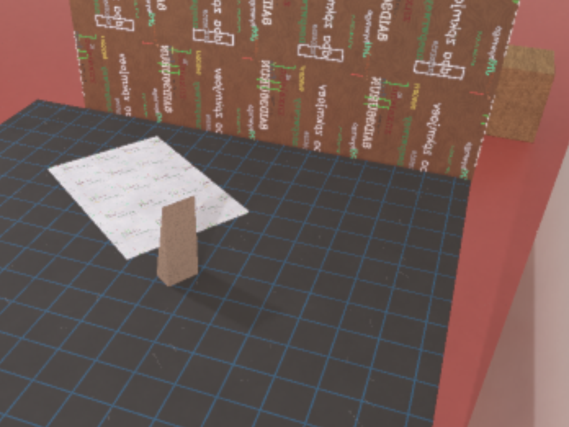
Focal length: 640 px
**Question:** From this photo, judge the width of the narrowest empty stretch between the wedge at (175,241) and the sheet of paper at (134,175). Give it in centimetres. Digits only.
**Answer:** 5

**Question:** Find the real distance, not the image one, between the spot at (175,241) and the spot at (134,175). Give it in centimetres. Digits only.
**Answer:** 30

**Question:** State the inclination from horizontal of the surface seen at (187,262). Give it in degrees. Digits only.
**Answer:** 90

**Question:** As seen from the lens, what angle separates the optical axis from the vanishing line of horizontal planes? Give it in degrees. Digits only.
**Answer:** 34

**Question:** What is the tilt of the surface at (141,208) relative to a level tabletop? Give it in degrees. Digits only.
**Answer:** 0

